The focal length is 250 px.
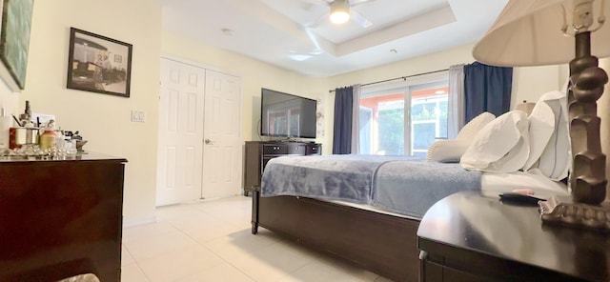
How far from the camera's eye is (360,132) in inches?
190

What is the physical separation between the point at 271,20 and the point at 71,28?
196cm

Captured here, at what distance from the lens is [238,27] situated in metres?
3.20

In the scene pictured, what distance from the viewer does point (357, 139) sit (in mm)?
4746

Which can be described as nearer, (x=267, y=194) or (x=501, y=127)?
(x=501, y=127)

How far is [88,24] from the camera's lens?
2.29 meters

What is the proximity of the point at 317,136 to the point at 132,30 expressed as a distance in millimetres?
3560

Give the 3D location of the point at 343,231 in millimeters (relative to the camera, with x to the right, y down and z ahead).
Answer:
(254, 593, 1653)

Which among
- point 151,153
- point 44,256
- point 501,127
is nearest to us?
point 44,256

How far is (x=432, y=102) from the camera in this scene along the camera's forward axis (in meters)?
4.05

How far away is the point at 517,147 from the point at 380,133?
3.52m

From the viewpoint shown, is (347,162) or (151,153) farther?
(151,153)

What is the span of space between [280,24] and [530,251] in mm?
3421

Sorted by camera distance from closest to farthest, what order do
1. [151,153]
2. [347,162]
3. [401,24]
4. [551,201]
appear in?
[551,201], [347,162], [151,153], [401,24]

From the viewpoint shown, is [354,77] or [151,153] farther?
[354,77]

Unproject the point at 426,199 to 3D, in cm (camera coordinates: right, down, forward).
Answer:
(62, 30, 128)

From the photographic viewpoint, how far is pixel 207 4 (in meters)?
2.71

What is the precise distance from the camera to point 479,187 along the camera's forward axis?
114cm

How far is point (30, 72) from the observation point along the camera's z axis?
201 cm

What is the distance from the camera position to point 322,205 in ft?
5.88

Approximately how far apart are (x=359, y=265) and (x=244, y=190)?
2947 millimetres

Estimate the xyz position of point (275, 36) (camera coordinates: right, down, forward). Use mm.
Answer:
(-401, -1440, 3463)

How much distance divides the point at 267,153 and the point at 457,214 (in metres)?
3.55
